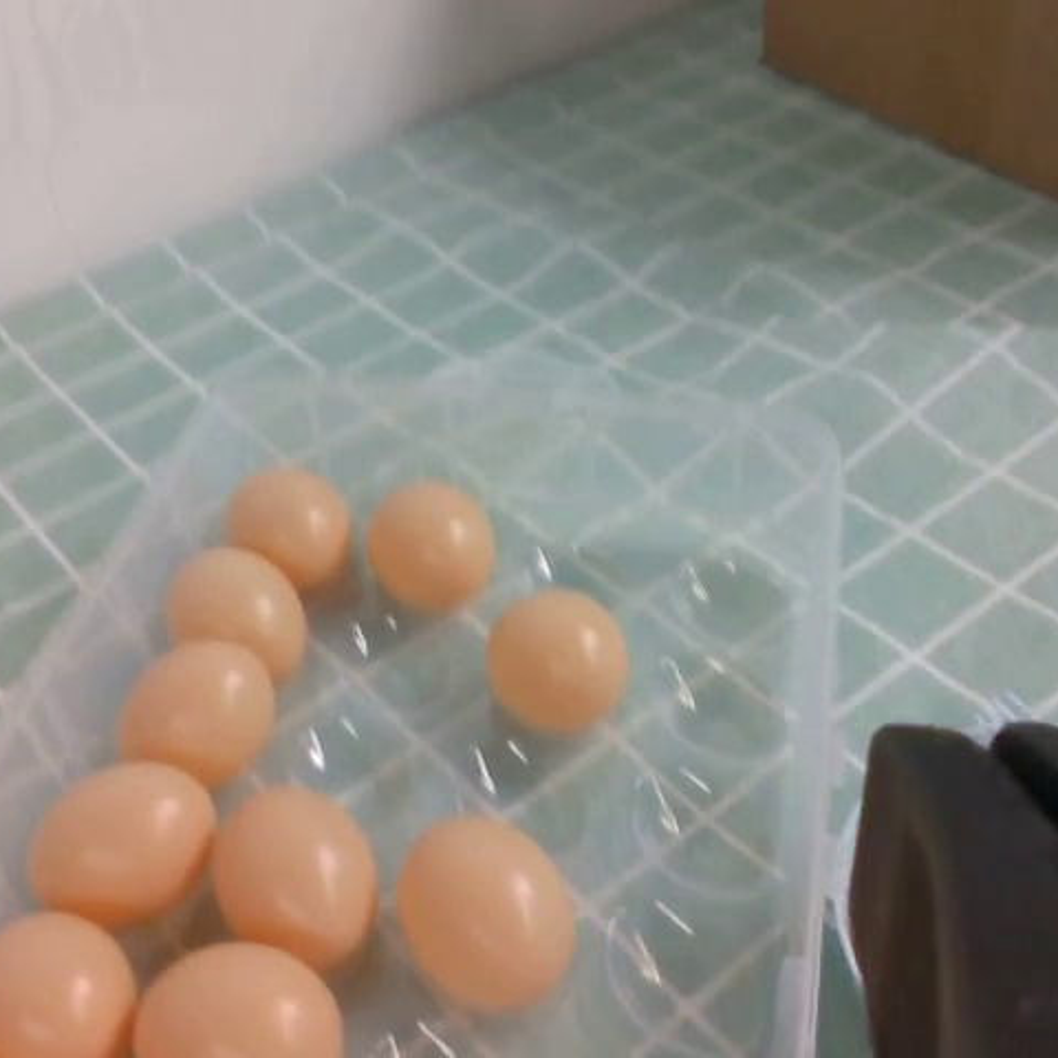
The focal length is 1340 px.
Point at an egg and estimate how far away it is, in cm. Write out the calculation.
Location: (122, 847)
Opposite edges: (95, 923), (148, 764)
Size in the image = √((148 − 95)² + (923 − 764)²) = 168 px
Physical size ≈ 4.6 cm
Depth = focal length × physical size / size in the image = 1340 × 4.6 / 168 = 36.7 cm
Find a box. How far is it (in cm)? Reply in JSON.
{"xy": [1043, 89], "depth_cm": 64.3}
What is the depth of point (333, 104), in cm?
78.3
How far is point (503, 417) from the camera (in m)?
0.546
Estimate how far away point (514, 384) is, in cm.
54.2
